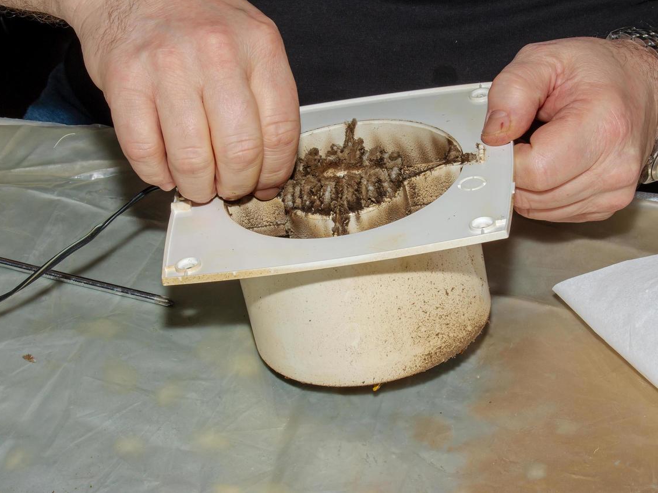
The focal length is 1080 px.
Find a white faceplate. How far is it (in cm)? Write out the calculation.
Pixel: (402, 237)
Edges: (163, 268), (510, 149)
Apparent size = √((510 - 163)² + (268 - 149)²) = 367 px
Physical size ≈ 14.9 cm
Distance = focal length × physical size / apparent size = 1080 × 14.9 / 367 = 43.8 cm
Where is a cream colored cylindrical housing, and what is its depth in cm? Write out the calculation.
Pixel: (370, 318)
Edges: (254, 334), (490, 297)
Apparent size = √((490 - 254)² + (334 - 297)²) = 239 px
Physical size ≈ 10.1 cm
Distance = focal length × physical size / apparent size = 1080 × 10.1 / 239 = 45.6 cm
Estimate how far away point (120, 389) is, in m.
0.512
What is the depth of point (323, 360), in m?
0.463
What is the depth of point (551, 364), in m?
0.493
